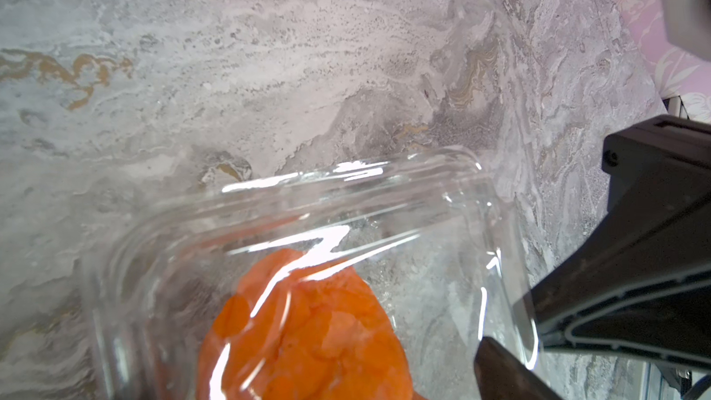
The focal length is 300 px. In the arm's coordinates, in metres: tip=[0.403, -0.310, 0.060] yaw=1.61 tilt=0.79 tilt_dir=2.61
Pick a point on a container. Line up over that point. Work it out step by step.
Container: pixel (406, 218)
Where the gripper would land: (284, 318)
Offset right in the image ≈ 0.075 m
Offset up in the image ≈ 0.044 m
Image right, in the arm's axes = (cos(yaw), sin(yaw)) = (cos(1.61), sin(1.61)) = (-0.039, 0.999)
Image up, in the arm's axes = (-sin(yaw), cos(yaw)) = (-0.999, -0.039)
Move = offset right · image right + offset up · image up = 0.075 · (-0.039, 0.999) + 0.044 · (-0.999, -0.039) = (-0.047, 0.073) m
Goal = tip + move = (0.403, -0.310) + (-0.047, 0.073) = (0.356, -0.237) m
Distance to move = √((-0.047)² + 0.073²) = 0.087 m
Lined up before the move (within 0.02 m)? 0.087 ≥ 0.02, so no
